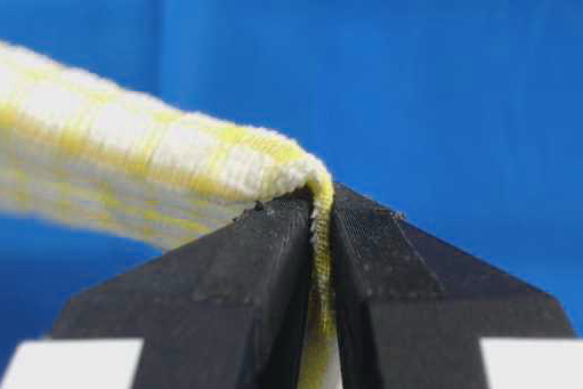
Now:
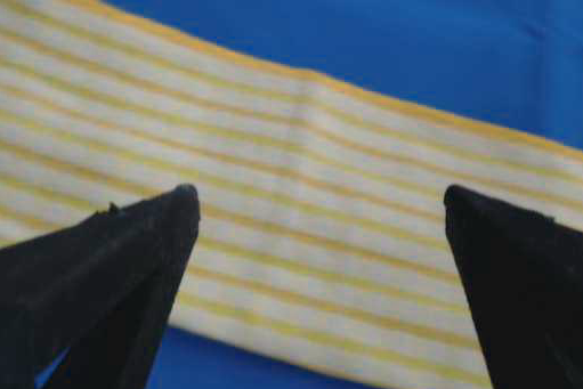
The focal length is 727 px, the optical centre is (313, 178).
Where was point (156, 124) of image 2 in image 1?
out of view
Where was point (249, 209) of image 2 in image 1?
out of view
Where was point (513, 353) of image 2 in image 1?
on the gripper
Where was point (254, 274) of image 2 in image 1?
out of view
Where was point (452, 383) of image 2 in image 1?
out of view
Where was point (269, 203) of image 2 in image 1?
out of view
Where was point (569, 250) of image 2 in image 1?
on the gripper
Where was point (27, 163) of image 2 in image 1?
out of view
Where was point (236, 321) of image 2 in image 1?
out of view
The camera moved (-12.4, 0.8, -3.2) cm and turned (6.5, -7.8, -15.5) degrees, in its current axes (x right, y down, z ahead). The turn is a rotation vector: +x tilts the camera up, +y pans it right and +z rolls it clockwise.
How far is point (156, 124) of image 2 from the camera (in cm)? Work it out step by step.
Match in image 1: out of view, so can't triangulate
Depth ~ 31.8 cm
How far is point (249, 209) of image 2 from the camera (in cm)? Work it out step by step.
Match in image 1: out of view, so can't triangulate
Depth ~ 30.8 cm
